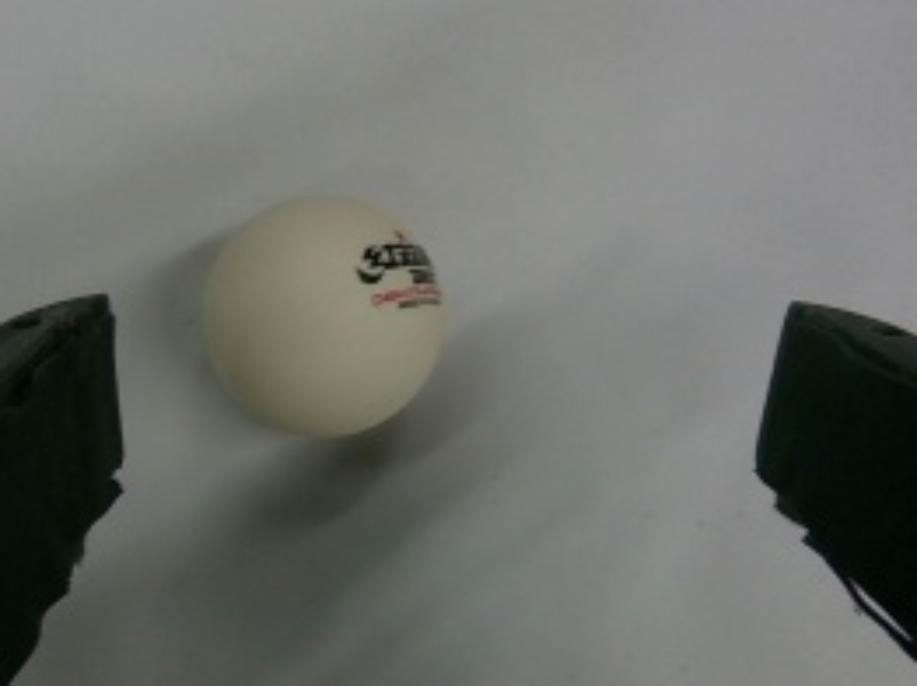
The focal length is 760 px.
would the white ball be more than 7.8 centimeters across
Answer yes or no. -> No
